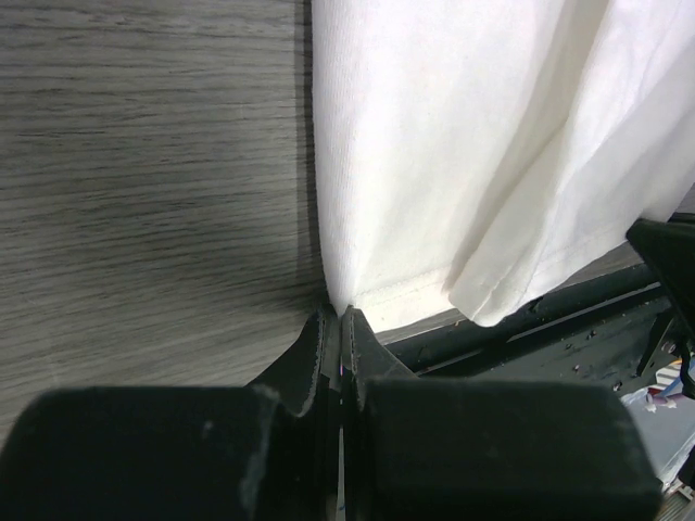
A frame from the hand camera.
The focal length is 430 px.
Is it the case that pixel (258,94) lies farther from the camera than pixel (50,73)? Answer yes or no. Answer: Yes
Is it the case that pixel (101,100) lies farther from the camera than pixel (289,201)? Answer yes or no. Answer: No
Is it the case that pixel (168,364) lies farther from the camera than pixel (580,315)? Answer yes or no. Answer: No
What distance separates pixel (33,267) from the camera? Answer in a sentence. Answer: That's 10.2 centimeters.
